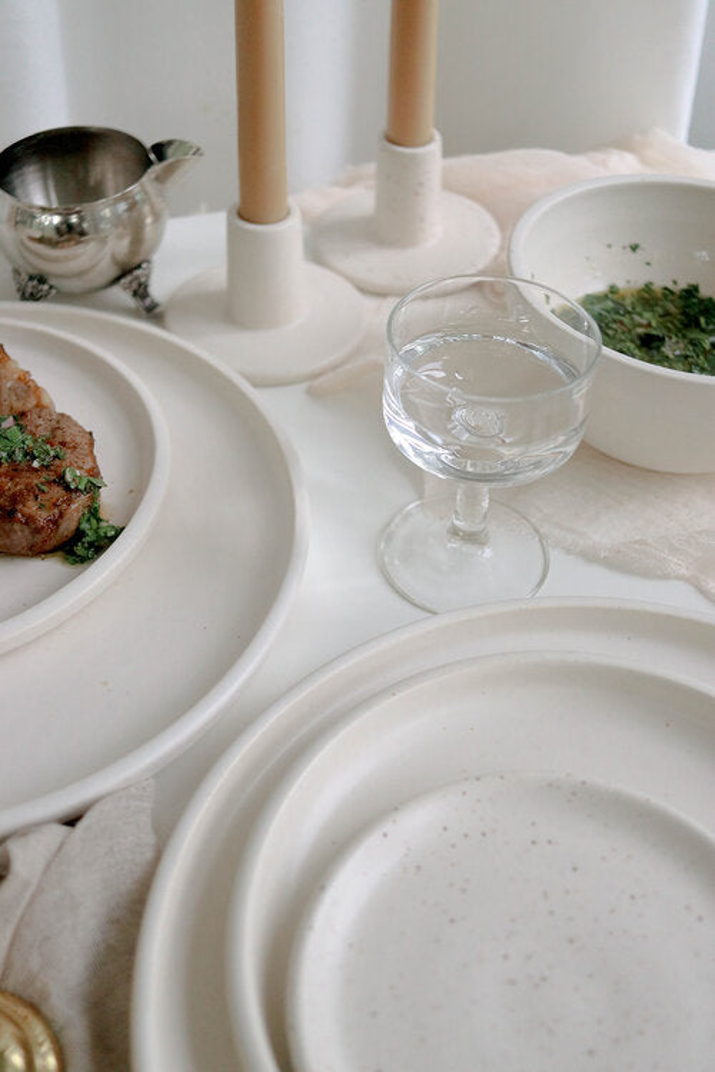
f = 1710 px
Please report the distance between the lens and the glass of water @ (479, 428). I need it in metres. 0.662 m
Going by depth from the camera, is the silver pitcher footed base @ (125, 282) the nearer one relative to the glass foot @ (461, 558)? nope
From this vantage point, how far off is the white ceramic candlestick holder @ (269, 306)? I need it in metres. 0.835 m
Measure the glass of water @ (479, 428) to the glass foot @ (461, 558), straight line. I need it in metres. 0.077 m
